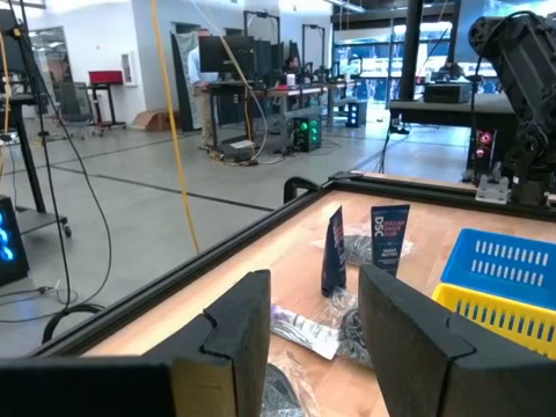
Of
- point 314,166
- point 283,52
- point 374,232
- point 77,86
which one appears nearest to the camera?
point 374,232

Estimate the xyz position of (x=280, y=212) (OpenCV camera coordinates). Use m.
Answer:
(0.005, 0.007, 0.652)

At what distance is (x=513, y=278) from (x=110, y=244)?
242.8 cm

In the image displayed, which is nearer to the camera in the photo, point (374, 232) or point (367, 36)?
point (374, 232)

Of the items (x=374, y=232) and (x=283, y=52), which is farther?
(x=283, y=52)

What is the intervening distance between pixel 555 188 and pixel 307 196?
44.0cm

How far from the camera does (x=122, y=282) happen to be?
6.712 feet

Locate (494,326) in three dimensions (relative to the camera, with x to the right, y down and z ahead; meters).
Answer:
(0.189, 0.103, 0.326)

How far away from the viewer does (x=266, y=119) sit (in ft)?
16.74

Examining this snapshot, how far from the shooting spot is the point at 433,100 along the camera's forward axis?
3.837ft

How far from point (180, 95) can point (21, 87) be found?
12.906ft

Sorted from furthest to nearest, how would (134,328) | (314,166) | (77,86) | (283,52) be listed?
(77,86) → (283,52) → (314,166) → (134,328)

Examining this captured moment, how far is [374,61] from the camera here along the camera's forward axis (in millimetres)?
5043

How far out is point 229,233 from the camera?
268.1 centimetres

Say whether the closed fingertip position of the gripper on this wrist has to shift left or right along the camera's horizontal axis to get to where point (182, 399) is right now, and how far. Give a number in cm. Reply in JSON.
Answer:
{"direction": "left", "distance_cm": 2.0}

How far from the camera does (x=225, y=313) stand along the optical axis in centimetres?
7.5

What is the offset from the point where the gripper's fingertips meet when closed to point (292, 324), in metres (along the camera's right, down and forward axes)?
(0.004, 0.091, 0.247)

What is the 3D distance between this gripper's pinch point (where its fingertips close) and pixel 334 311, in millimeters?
310

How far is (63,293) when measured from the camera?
1.97 metres

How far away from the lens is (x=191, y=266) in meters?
0.48

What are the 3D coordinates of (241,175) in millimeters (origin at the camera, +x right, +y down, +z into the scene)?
(-396, -358, 4090)

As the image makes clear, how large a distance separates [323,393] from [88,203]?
3463 mm

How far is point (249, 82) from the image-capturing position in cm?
451.2

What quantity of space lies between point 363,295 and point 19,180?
4.03m

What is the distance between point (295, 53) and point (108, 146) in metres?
3.02

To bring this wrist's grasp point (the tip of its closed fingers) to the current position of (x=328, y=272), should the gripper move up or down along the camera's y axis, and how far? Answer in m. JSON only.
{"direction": "down", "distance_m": 0.052}

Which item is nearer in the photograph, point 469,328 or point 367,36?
point 469,328
